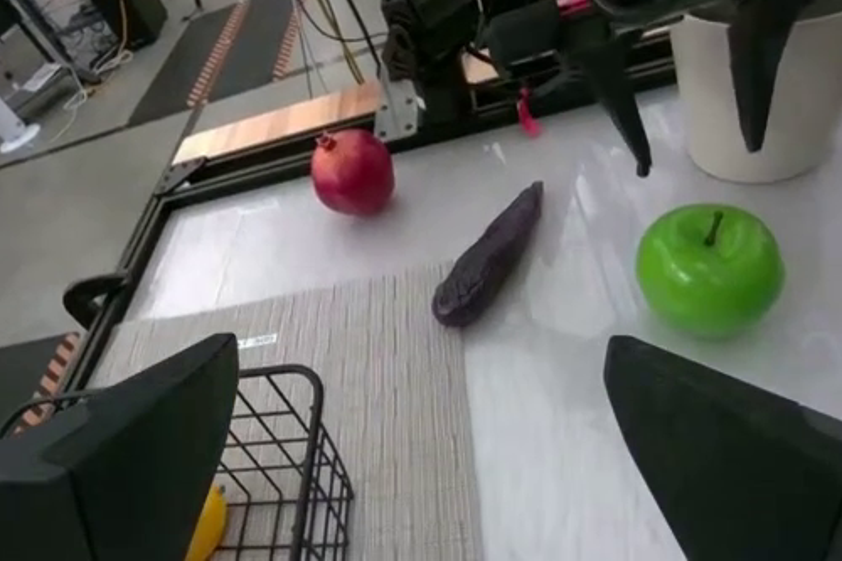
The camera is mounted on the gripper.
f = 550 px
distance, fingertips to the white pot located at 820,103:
39.3 centimetres
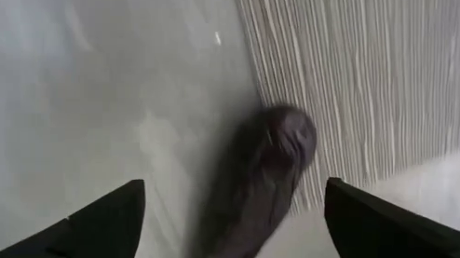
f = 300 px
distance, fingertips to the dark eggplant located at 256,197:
3.6 centimetres
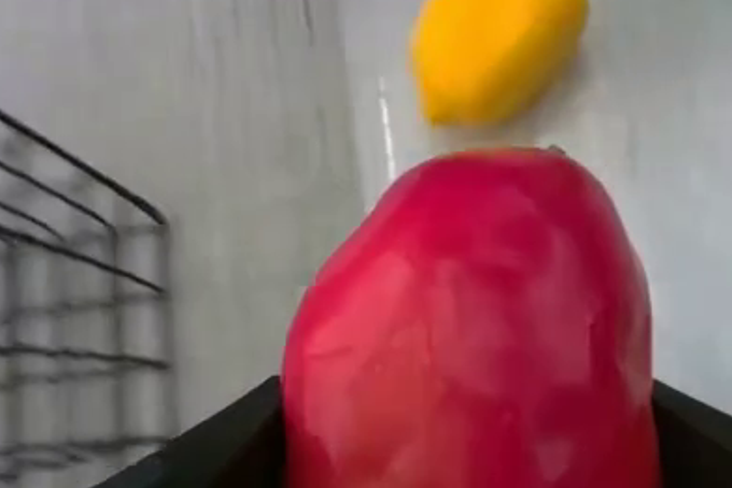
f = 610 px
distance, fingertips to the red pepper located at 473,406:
3.1 centimetres
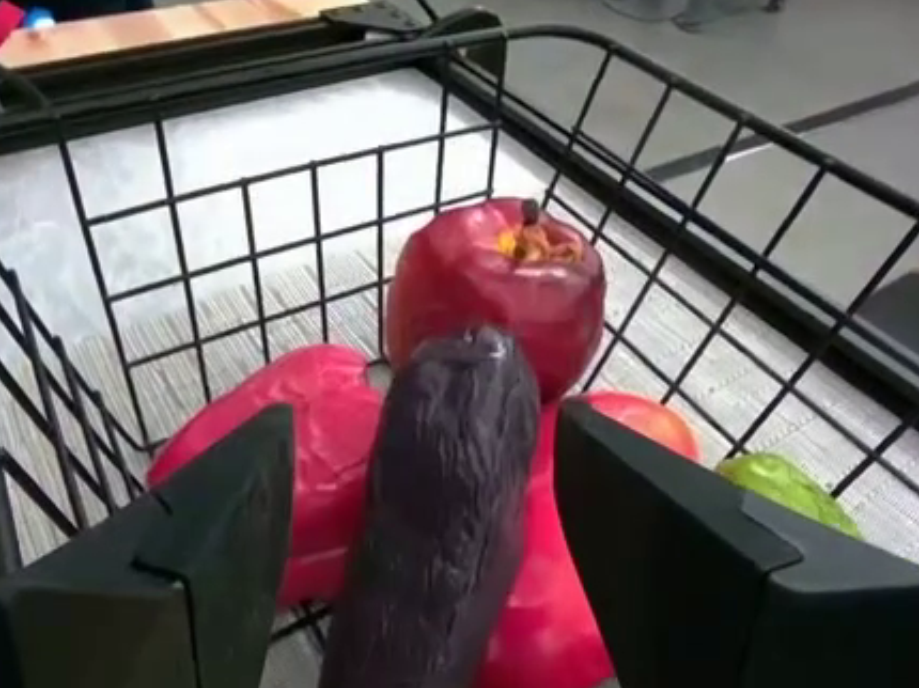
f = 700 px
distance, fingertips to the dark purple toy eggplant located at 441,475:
4.4 centimetres
